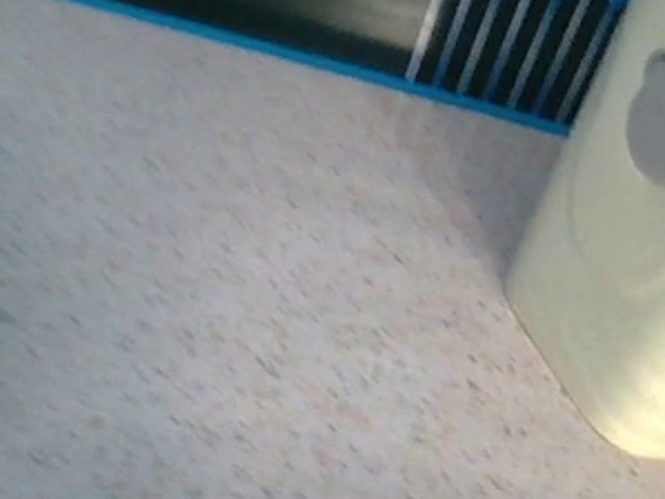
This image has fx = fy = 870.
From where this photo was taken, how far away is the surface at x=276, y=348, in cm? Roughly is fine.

34

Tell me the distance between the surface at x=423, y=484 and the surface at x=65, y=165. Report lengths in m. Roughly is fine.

0.22

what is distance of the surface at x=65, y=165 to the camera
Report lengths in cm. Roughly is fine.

40

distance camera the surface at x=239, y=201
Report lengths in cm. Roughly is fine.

41

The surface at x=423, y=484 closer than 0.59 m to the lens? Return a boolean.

True

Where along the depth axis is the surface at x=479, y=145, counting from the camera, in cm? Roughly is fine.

53

